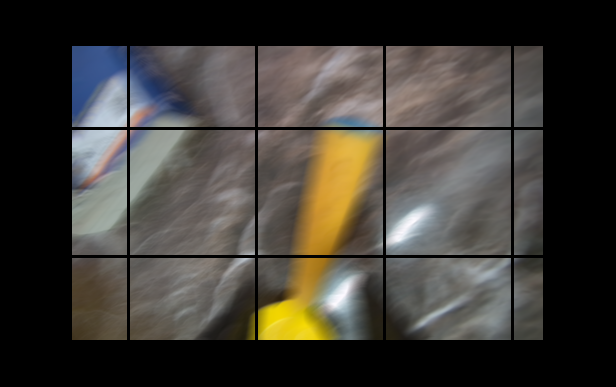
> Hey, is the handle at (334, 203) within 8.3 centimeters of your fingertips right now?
Yes.
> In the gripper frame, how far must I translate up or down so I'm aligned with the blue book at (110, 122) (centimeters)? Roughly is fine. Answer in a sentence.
Measured in the wrist cam image, the blue book at (110, 122)'s vertical distance from the end effector's aim line is 8 centimeters up.
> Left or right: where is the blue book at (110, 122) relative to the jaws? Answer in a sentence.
From the hand's current position, the blue book at (110, 122) is to the left.
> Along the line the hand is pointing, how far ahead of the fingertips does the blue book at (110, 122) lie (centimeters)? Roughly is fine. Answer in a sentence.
In the pointing direction, the distance still to close between the jaws and the blue book at (110, 122) is 4 centimeters.
